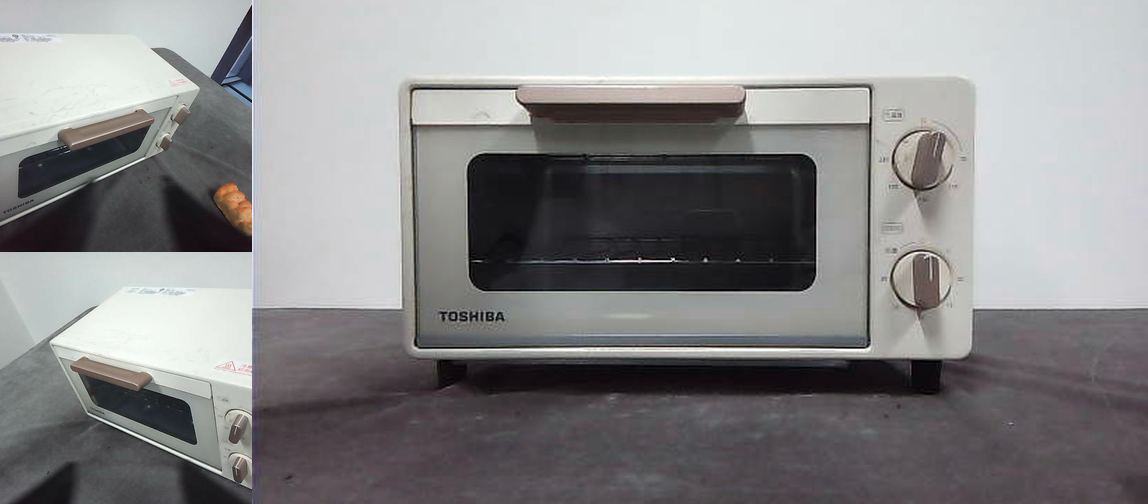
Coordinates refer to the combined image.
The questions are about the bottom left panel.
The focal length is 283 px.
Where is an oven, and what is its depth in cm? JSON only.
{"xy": [203, 327], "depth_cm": 37.0}
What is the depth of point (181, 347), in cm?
35.1
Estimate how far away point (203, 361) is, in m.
0.32
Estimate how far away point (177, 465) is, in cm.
46.4
